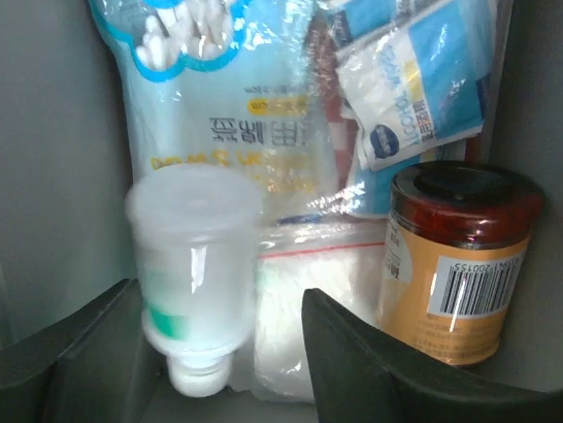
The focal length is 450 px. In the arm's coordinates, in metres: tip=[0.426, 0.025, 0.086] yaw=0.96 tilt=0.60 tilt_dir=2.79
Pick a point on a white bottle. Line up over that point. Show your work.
White bottle: at (194, 204)
Where the gripper would land: (222, 288)
Gap right in the picture: about -0.010 m
Gap up in the picture: about 0.028 m
Picture right, in the arm's axes = (cos(yaw), sin(yaw)) = (cos(0.96), sin(0.96)) = (0.574, 0.819)
Picture up, in the arm's axes = (-sin(yaw), cos(yaw)) = (-0.819, 0.574)
Move = gap right * picture right + gap up * picture up = -0.010 * (0.574, 0.819) + 0.028 * (-0.819, 0.574) = (-0.029, 0.008) m
Target = tip + move = (0.426, 0.025) + (-0.029, 0.008) = (0.397, 0.033) m
Length of the move = sqrt((-0.029)^2 + 0.008^2) = 0.030 m
Already lined up (within 0.02 m)? 0.030 >= 0.02, so no
